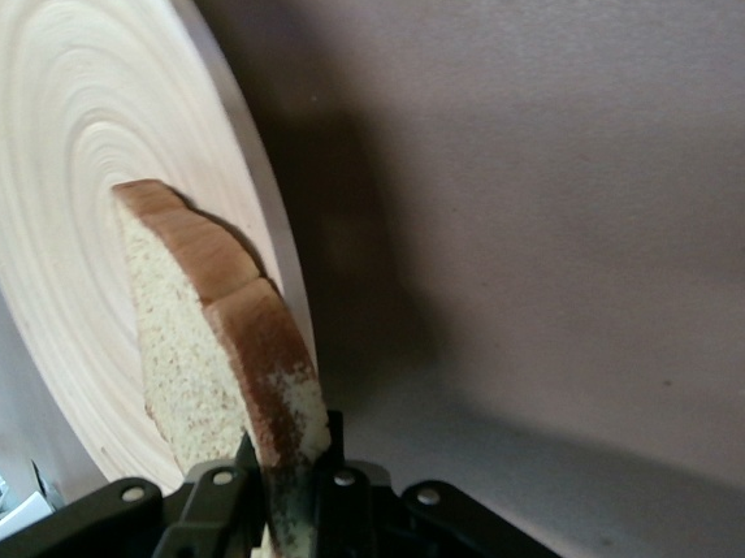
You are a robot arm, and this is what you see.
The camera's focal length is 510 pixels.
<question>If I wanted my jaws lined up with the bread near x=207, y=340, how far would I slide sideways? Answer in a sentence.</question>
<answer>With respect to the gripper tips, the lateral displacement of the bread near x=207, y=340 is 2.2cm left.</answer>
<question>Where does the bread near x=207, y=340 lie vertically with respect to the gripper's line of approach, according to the wrist camera? Answer in a sentence.</question>
<answer>Looking through the wrist camera, the vertical separation between the gripper's forward line and the bread near x=207, y=340 is 4.2cm up.</answer>
